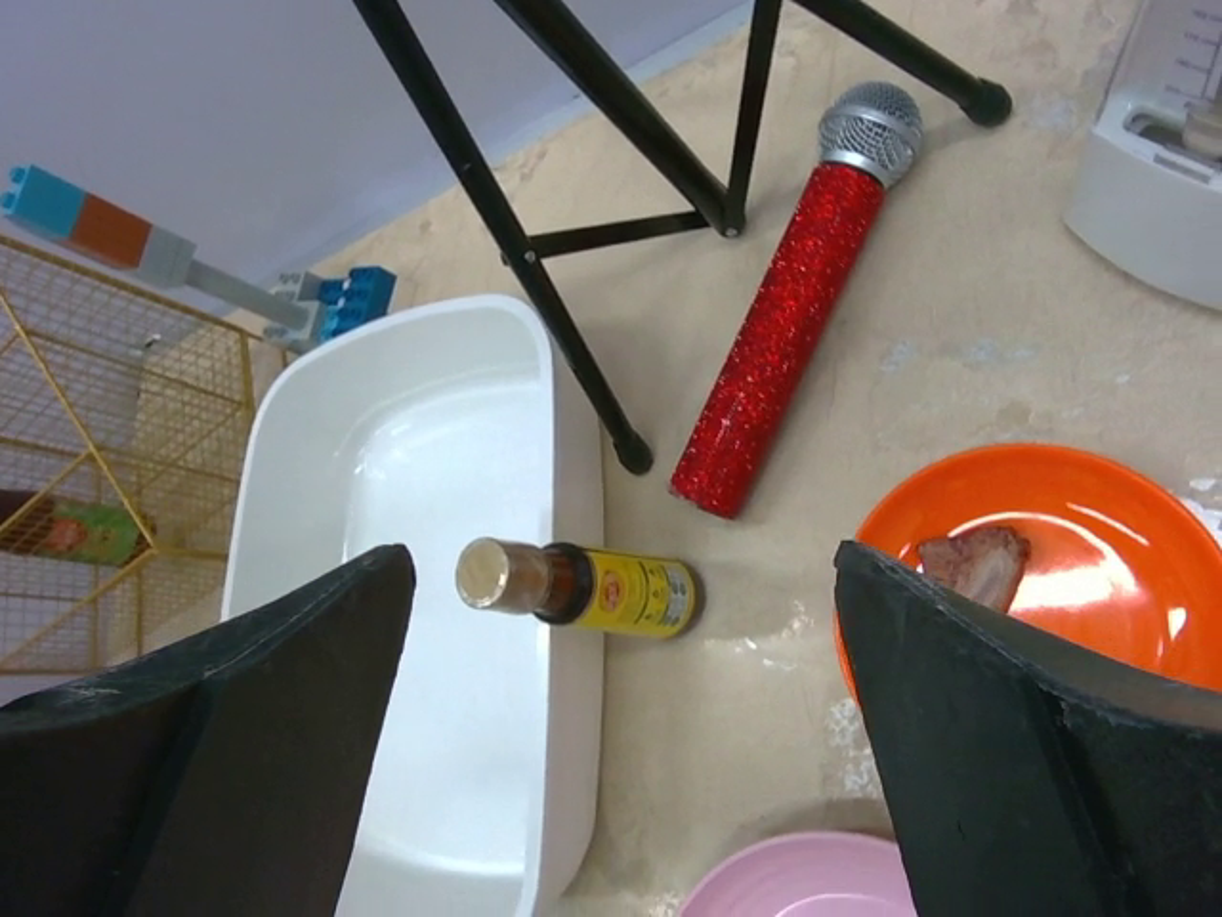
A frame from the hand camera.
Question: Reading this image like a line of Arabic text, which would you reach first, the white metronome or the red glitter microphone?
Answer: The white metronome.

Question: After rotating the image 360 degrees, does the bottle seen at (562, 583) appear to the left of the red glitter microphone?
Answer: Yes.

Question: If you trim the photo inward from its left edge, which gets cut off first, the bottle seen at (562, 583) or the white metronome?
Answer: The bottle.

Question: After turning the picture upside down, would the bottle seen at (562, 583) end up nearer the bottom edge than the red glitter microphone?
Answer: No.

